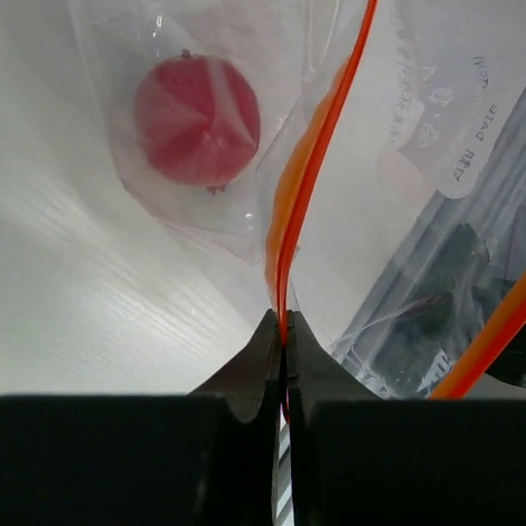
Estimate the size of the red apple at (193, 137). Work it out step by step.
Actual size ~ 8.6 cm
Edges: (188, 184), (204, 56)
Size in pixels = sqrt((204 - 188)**2 + (184 - 56)**2) = 129 px
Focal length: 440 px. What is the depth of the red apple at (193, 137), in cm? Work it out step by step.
Depth = focal length * actual size / size in pixels = 440 * 8.6 / 129 = 29.3 cm
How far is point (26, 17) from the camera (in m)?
0.251
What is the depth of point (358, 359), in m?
0.429
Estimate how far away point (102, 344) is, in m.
0.294
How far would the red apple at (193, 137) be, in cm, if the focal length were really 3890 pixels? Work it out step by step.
Depth = focal length * actual size / size in pixels = 3890 * 8.6 / 129 = 259.3 cm
